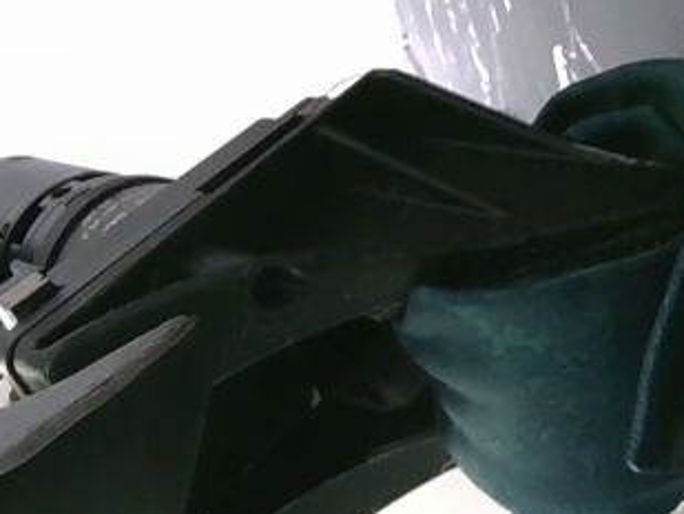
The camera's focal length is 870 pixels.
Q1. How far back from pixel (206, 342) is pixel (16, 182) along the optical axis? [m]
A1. Close to 0.098 metres.

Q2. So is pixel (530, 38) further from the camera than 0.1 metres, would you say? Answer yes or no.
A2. Yes.

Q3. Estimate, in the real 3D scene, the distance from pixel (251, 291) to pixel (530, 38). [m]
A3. I'd say 0.166 metres.

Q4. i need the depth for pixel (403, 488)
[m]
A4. Approximately 0.193 metres.

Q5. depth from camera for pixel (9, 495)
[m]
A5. I'd say 0.090 metres.

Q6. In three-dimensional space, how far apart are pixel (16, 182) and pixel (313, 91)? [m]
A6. My estimate is 0.663 metres.

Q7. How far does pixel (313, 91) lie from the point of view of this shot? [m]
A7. About 0.892 metres.

